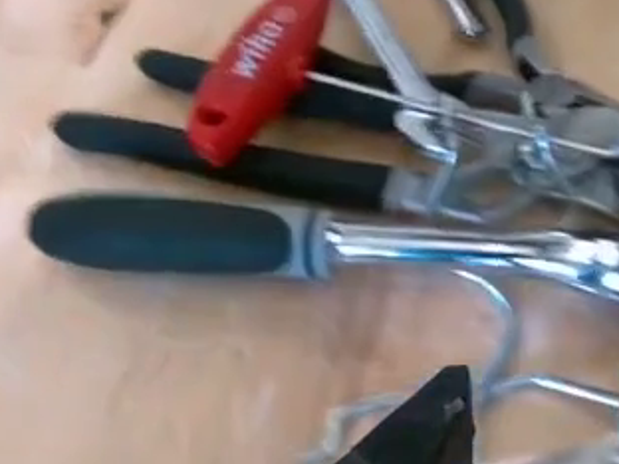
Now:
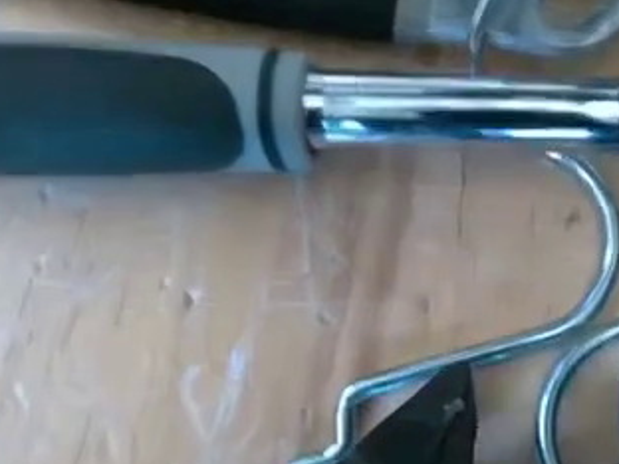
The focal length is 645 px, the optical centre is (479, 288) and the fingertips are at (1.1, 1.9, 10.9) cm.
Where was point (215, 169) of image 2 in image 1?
[272, 272]
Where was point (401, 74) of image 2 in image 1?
[387, 226]
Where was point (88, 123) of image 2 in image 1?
[205, 242]
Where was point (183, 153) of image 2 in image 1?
[254, 262]
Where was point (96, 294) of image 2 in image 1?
[181, 347]
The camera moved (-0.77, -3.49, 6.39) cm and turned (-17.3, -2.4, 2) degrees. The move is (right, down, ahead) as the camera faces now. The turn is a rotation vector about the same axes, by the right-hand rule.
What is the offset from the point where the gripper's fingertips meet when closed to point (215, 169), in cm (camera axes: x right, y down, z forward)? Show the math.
Match in image 1: (272, 272)
Lens distortion: small
With the camera's turn undone = (272, 272) rotated by (17.3, 2.4, -2) degrees = (287, 78)
Disparity in y = 78 − 169 = -91 px
Pixels from centre = 78 − 288 = -210 px
Depth = (focal length × move down − pixels from centre × move ahead) / disparity = (645 × (-3.49) − (-210) × 6.39) / (-91) = (-2251.05 − (-1341.9)) / (-91) = -909.15 / (-91) = 10.0 cm
Right of the camera = (x − centre x) × depth / focal length = (215 − 479) × 10.0 / 645 = -4.1 cm
Down from the camera = (y − centre y) × depth / focal length = (169 − 288) × 10.0 / 645 = -1.8 cm
Offset = (right, down, depth) − fingertips = (-4.1, -1.8, 10.0) − (1.1, 1.9, 10.9) = (-5.2, -3.7, -0.9) cm
Would the fingertips close on that exact spot? no
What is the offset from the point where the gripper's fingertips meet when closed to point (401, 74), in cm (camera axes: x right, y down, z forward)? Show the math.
Match in image 1: (387, 226)
Lens distortion: small
With the camera's turn undone = (387, 226) rotated by (17.3, 2.4, -2) degrees = (403, 21)
Disparity in y = 21 − 74 = -53 px
Pixels from centre = 21 − 288 = -267 px
Depth = (focal length × move down − pixels from centre × move ahead) / disparity = (645 × (-3.49) − (-267) × 6.39) / (-53) = (-2251.05 − (-1706.13)) / (-53) = -544.92 / (-53) = 10.3 cm
Right of the camera = (x − centre x) × depth / focal length = (401 − 479) × 10.3 / 645 = -1.2 cm
Down from the camera = (y − centre y) × depth / focal length = (74 − 288) × 10.3 / 645 = -3.4 cm
Offset = (right, down, depth) − fingertips = (-1.2, -3.4, 10.3) − (1.1, 1.9, 10.9) = (-2.3, -5.3, -0.6) cm
Would the fingertips close on that exact spot? no
